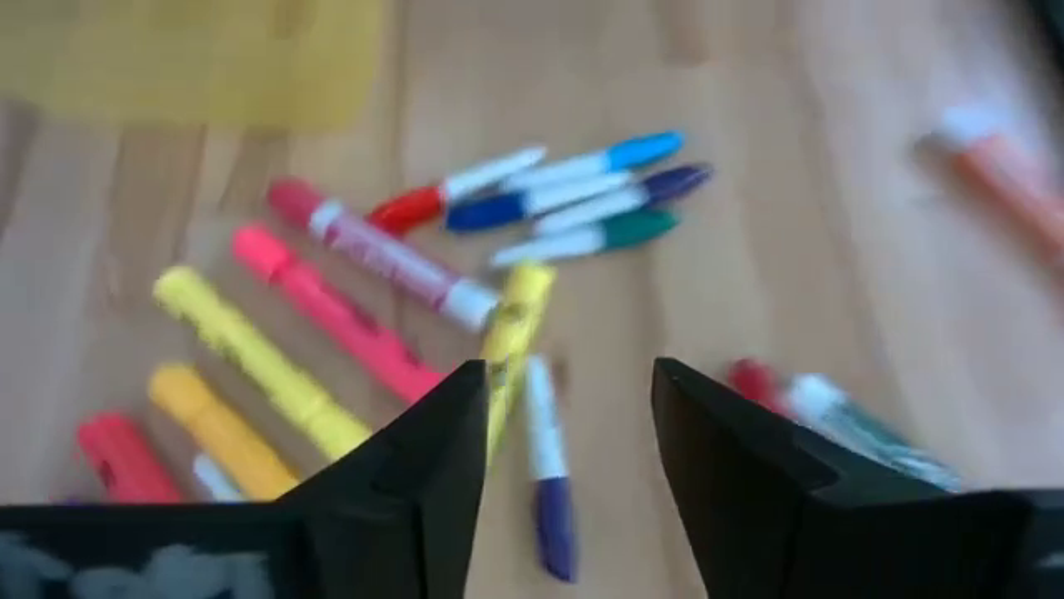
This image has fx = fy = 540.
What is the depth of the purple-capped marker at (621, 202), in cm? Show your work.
True size ≈ 9.0 cm
Opposite edges: (537, 235), (710, 169)
Size in pixels = √((710 - 537)² + (235 - 169)²) = 185 px
Distance = focal length × true size / size in pixels = 540 × 9.0 / 185 = 26.3 cm
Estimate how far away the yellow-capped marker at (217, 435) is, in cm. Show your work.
True size ≈ 1.8 cm
Opposite edges: (204, 449), (239, 415)
Size in pixels = √((239 - 204)² + (449 - 415)²) = 49 px
Distance = focal length × true size / size in pixels = 540 × 1.8 / 49 = 19.8 cm
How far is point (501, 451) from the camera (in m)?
0.221
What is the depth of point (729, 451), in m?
0.074
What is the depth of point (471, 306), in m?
0.224
